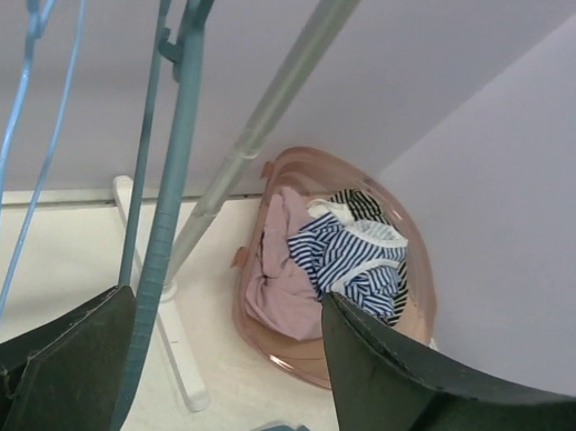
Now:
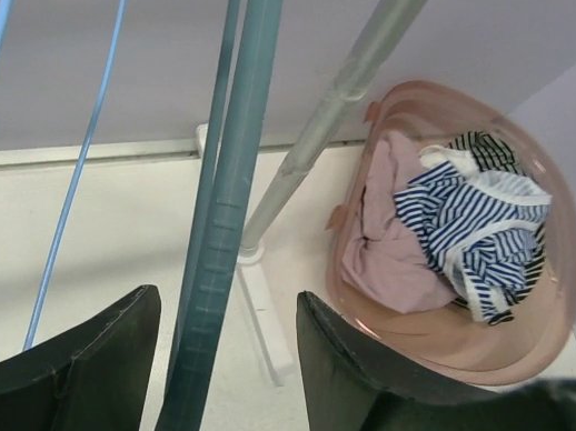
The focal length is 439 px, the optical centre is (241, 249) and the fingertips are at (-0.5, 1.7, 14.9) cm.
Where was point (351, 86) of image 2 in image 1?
[249, 147]
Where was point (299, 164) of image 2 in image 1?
[209, 208]
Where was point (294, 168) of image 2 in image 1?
[204, 211]
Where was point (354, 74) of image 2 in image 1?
[250, 140]
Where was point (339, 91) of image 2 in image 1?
[239, 151]
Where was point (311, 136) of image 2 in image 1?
[219, 184]
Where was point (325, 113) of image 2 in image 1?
[229, 167]
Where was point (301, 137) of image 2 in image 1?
[211, 185]
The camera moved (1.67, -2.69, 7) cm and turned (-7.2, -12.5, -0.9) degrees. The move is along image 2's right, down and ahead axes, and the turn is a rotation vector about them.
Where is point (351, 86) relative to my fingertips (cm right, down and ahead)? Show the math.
Same point in image 1: (249, 147)
Lens distortion: small
With the camera's turn undone = (249, 147) rotated by (7.2, 12.5, 0.9) degrees = (351, 83)
Disparity in y = 83 - 86 = -3 px, too small to triangulate
Depth ~ 26.1 cm
Right of the camera = (x - centre x) * depth / focal length = (351 - 241) * 26.1 / 439 = 6.5 cm
Down from the camera = (y - centre y) * depth / focal length = (86 - 249) * 26.1 / 439 = -9.7 cm
From the fingertips = (right, down, depth) - fingertips = (6.5, -9.7, 26.1) - (-0.5, 1.7, 14.9) = (7.0, -11.4, 11.2) cm
Would the fingertips close on that exact spot? no
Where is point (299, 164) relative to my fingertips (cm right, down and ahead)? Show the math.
Same point in image 1: (209, 208)
Lens distortion: small, but the point shifts too little to triangulate reliably
Depth ~ 35.1 cm
Right of the camera = (x - centre x) * depth / focal length = (299 - 241) * 35.1 / 439 = 4.6 cm
Down from the camera = (y - centre y) * depth / focal length = (164 - 249) * 35.1 / 439 = -6.8 cm
From the fingertips = (right, down, depth) - fingertips = (4.6, -6.8, 35.1) - (-0.5, 1.7, 14.9) = (5.1, -8.5, 20.2) cm
Would the fingertips close on that exact spot? no
